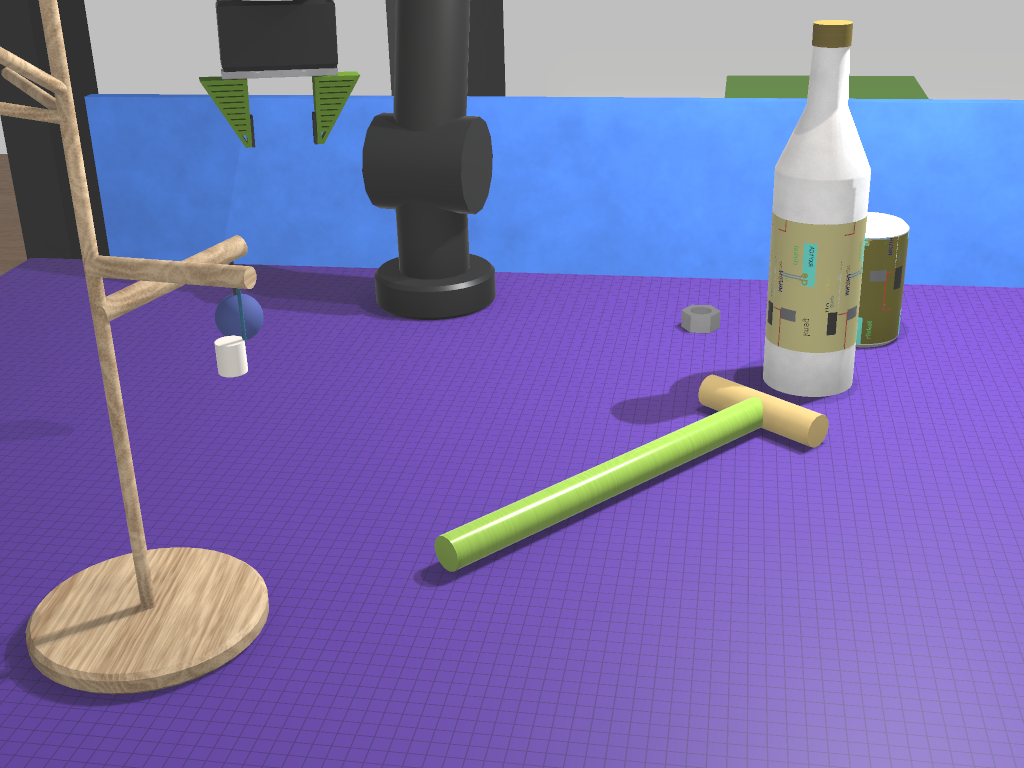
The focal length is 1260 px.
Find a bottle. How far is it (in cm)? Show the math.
Position in the image: (818, 233)
Endpoints: (803, 395), (835, 20)
Apparent span = √((835 − 803)² + (395 − 20)²) = 376 px
Physical span ≈ 30.3 cm
Distance = focal length × physical span / apparent span = 1260 × 30.3 / 376 = 101.5 cm
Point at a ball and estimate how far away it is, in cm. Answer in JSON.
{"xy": [231, 317], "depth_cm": 76.1}
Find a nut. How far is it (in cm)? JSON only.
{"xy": [700, 318], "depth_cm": 120.0}
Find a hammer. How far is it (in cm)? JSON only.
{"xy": [634, 468], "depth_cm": 91.0}
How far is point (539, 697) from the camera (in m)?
0.704
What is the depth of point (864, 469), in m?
0.943
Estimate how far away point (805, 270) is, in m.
1.024
